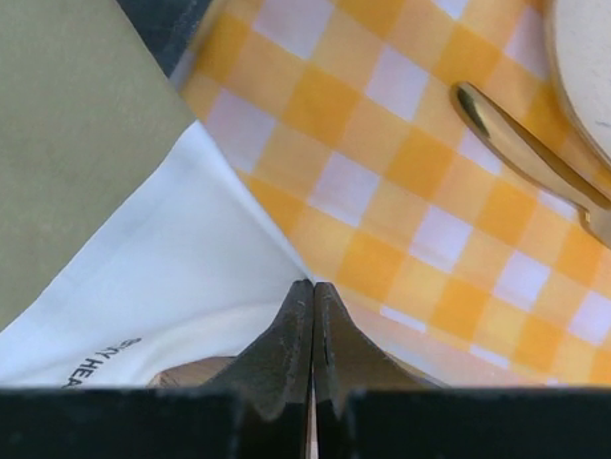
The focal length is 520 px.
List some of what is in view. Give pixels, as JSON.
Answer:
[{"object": "white band", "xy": [165, 290]}]

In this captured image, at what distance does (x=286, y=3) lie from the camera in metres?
0.202

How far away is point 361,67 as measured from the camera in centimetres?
21.5

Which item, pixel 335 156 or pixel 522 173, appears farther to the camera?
pixel 522 173

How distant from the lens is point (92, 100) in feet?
0.537

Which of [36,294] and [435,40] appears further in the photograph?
[435,40]

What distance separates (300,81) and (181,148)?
6.8cm

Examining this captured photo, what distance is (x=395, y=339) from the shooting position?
0.787 ft

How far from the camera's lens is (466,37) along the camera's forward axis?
22.6 cm

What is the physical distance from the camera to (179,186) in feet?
0.549

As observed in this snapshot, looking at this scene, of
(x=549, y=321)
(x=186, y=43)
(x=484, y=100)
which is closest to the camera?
(x=186, y=43)

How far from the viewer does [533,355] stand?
0.861 feet

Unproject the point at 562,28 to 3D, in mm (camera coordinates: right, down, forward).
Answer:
(112, -88, 221)

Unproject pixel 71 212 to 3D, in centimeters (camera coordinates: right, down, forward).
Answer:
(-7.7, -0.6, 17.3)

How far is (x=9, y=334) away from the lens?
182 mm

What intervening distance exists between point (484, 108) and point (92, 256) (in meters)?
0.173

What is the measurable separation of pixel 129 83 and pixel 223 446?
0.493ft
